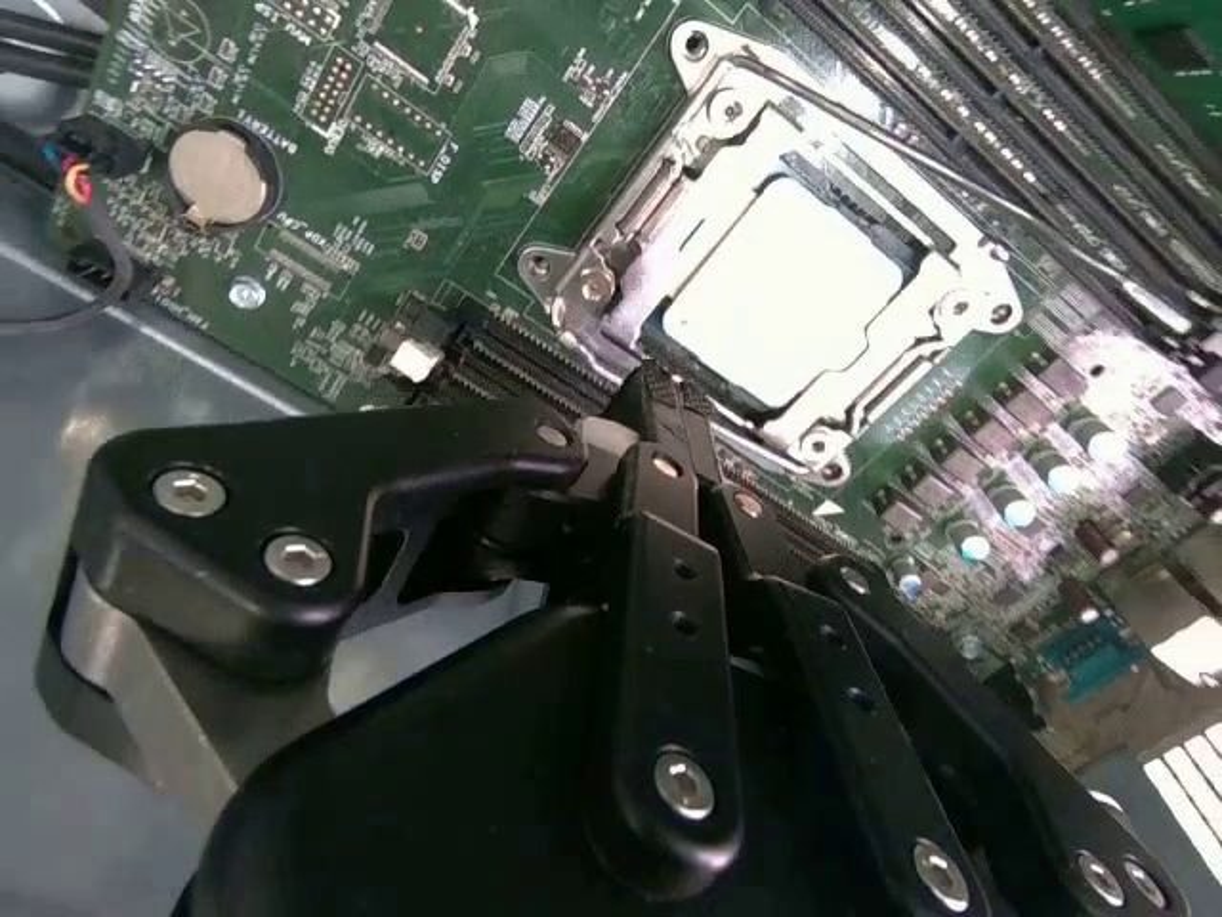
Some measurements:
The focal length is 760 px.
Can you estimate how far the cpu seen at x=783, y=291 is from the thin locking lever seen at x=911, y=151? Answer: 3.8 centimeters
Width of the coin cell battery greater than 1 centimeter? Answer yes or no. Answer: yes
